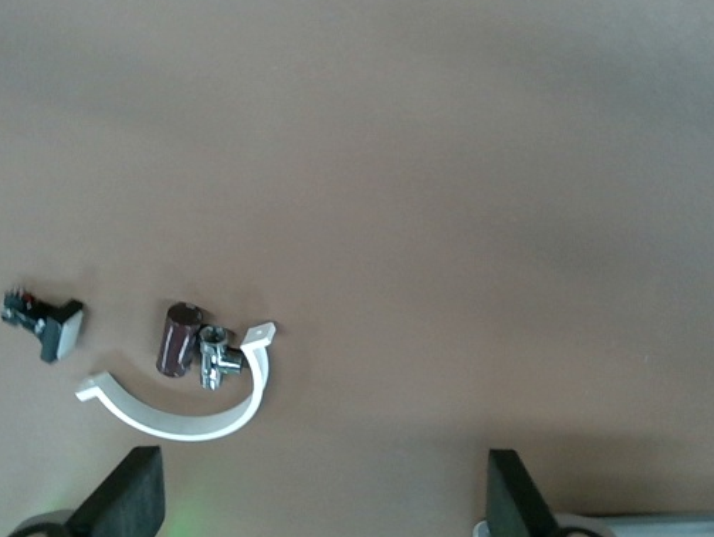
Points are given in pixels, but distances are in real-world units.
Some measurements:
Operator: Let me check the distance from pixel 679,3 to pixel 190,432.
Robot: About 20.2 inches
Operator: Let me check the distance from pixel 34,274 to pixel 297,486.
Robot: About 12.9 inches
Operator: Let me check the distance from pixel 433,74 to pixel 85,117.
Robot: About 9.7 inches
Operator: Give me the depth of pixel 433,74.
Robot: About 14.4 inches
Operator: Guess how far pixel 297,486 is from the lens.
Robot: About 22.8 inches
